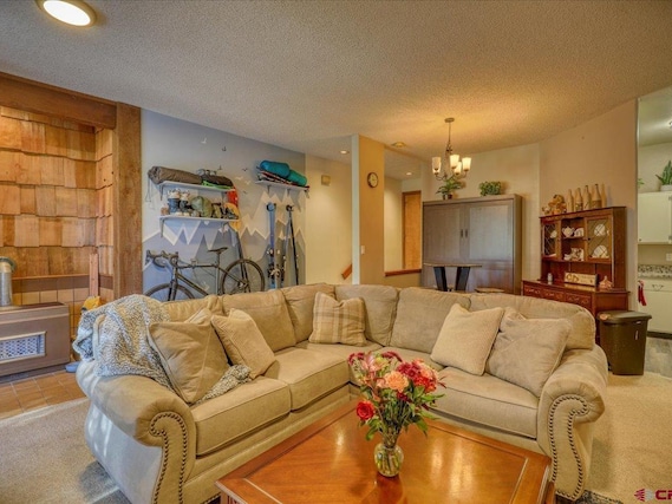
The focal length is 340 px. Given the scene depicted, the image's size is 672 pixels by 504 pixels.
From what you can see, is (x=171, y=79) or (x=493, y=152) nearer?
(x=171, y=79)

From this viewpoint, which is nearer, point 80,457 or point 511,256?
point 80,457

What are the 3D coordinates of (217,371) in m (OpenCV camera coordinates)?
(-0.69, 0.70, 1.99)

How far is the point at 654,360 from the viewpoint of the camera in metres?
3.93

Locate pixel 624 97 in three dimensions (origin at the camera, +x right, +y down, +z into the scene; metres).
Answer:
(2.81, -1.51, 3.40)

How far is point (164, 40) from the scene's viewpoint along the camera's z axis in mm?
2331

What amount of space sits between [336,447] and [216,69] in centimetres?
278

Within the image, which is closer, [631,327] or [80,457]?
[80,457]

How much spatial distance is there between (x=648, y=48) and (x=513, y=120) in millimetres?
1499

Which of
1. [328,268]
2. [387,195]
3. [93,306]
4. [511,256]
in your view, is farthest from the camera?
[387,195]

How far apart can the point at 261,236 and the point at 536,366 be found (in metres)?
3.67

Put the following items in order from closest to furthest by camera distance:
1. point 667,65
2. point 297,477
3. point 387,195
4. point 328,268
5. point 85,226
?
point 297,477 < point 667,65 < point 85,226 < point 328,268 < point 387,195

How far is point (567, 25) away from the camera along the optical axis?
2.22 m

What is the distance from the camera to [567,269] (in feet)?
14.9

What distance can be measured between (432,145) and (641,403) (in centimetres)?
366

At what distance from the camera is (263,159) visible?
189 inches

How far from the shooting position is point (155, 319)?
206 cm

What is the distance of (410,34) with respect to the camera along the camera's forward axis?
7.57 feet

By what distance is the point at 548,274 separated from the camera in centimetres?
470

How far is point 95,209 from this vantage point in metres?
4.07

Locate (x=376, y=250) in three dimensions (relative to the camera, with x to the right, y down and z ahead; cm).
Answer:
(54, -1, 470)

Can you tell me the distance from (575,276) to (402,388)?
407cm

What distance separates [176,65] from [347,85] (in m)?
1.40
